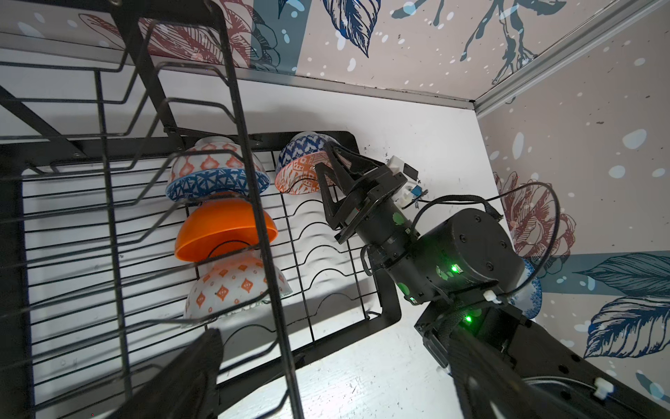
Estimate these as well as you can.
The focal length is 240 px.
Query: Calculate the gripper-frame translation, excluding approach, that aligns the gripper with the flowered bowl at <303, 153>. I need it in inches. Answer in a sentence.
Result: Move 1.3 inches to the left and 0.3 inches up to align with the flowered bowl at <303, 153>.
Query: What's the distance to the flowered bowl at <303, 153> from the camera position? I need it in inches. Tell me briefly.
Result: 11.7 inches, roughly.
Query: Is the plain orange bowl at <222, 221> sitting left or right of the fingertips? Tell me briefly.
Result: I'm going with left.
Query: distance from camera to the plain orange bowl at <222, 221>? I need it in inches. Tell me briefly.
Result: Depth: 9.5 inches.
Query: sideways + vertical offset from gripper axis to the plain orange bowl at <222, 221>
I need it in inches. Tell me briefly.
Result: Go 4.4 inches to the left and 1.4 inches down.
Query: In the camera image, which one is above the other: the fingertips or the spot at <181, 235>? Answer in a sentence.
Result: In the camera image, the spot at <181, 235> is above the fingertips.
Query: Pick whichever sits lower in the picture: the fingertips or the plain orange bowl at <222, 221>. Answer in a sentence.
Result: The fingertips are lower in the picture.
